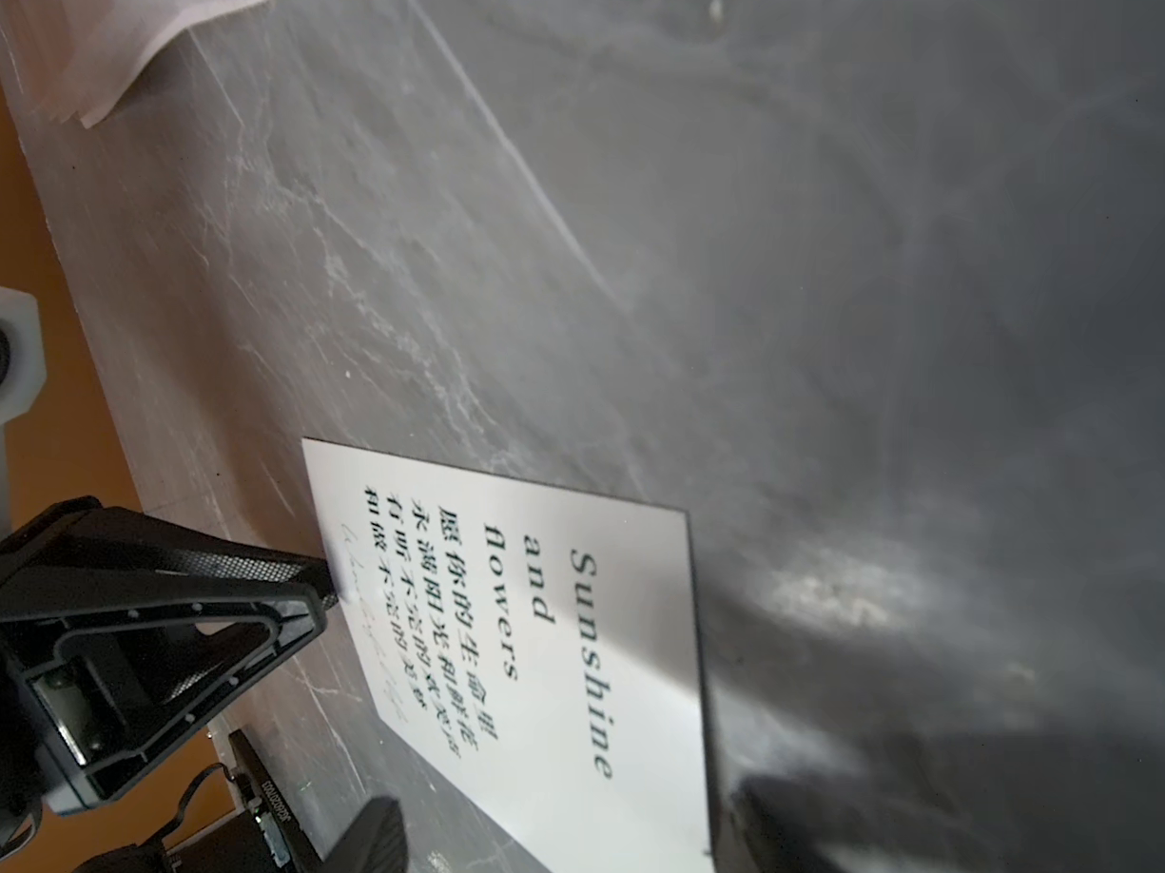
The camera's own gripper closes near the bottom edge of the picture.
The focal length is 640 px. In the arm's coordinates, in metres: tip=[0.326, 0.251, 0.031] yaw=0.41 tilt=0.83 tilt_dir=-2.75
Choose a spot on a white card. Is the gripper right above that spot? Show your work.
White card: pixel (512, 589)
Going straight down, the gripper lands at: (654, 751)
Offset right in the picture ≈ -0.038 m
Offset up in the picture ≈ 0.011 m
Picture right, in the arm's axes = (cos(yaw), sin(yaw)) = (cos(0.41), sin(0.41)) = (0.917, 0.399)
Picture up, in the arm's axes = (-sin(yaw), cos(yaw)) = (-0.399, 0.917)
Move = offset right × picture right + offset up × picture up = -0.038 × (0.917, 0.399) + 0.011 × (-0.399, 0.917) = (-0.039, -0.005) m
Goal = tip + move = (0.326, 0.251) + (-0.039, -0.005) = (0.287, 0.246) m
Distance to move = √((-0.039)² + (-0.005)²) = 0.039 m
Lined up (within 0.02 m)? 0.039 ≥ 0.02, so no
